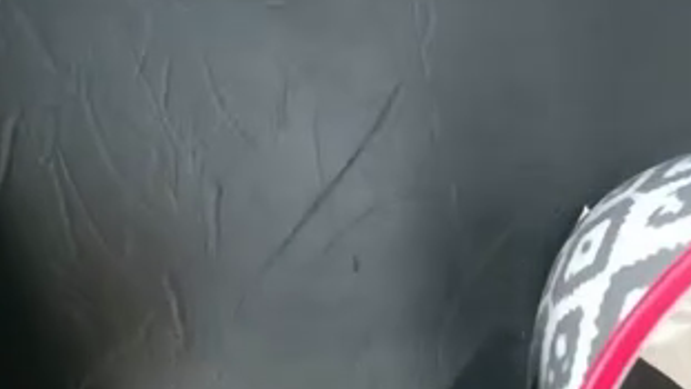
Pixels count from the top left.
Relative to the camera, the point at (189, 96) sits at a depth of 19.5 cm.
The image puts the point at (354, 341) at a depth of 18.6 cm.
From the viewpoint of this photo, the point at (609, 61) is 18.0 cm away.
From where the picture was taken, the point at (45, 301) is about 19.9 cm away.
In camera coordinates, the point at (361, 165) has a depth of 18.8 cm.
